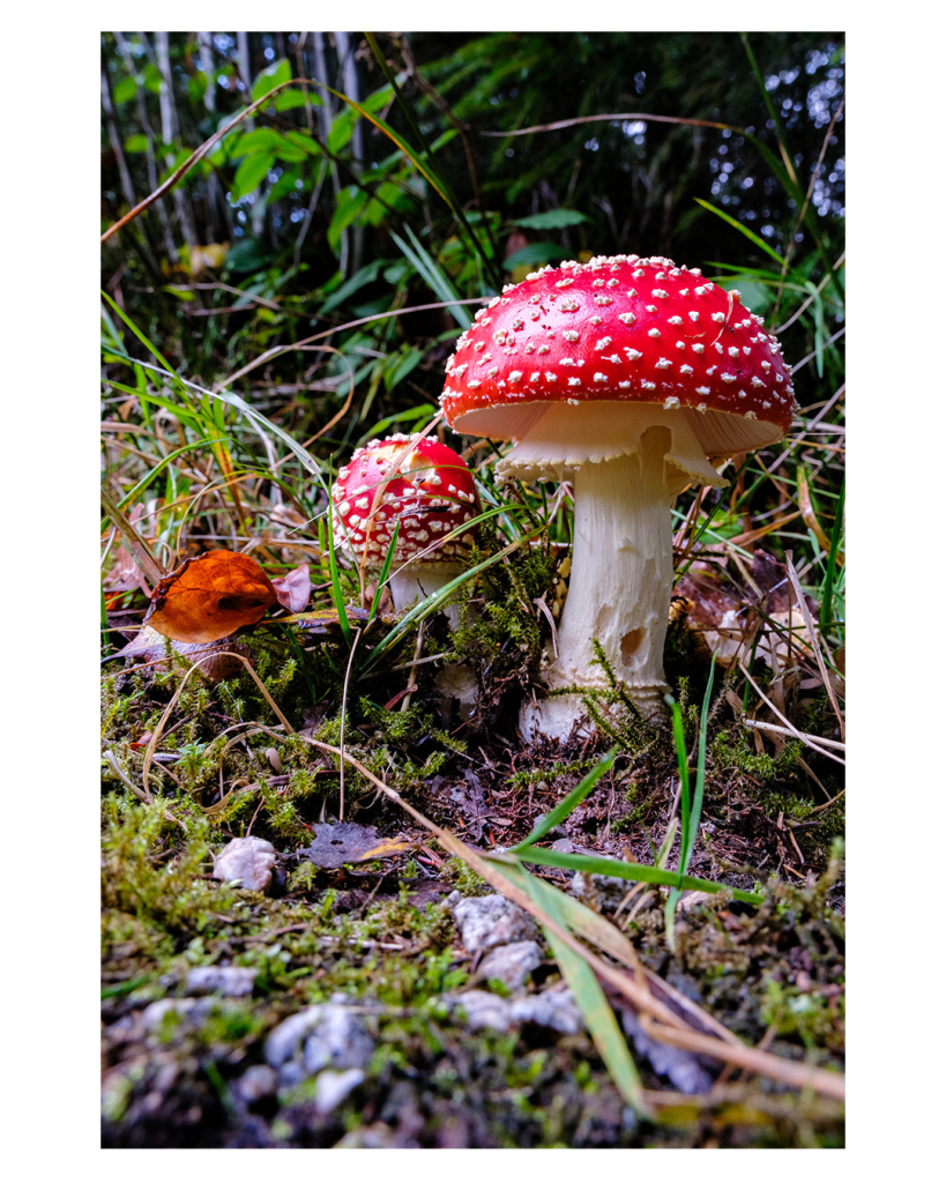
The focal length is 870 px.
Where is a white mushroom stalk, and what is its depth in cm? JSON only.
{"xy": [611, 555], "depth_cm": 30.0}
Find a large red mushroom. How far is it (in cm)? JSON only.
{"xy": [615, 439], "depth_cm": 27.7}
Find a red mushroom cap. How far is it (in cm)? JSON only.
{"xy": [618, 354], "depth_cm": 23.7}
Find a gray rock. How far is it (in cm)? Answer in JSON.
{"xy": [519, 1011], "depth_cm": 16.4}
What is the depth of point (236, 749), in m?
0.270
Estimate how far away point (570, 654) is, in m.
0.308
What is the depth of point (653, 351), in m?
0.238
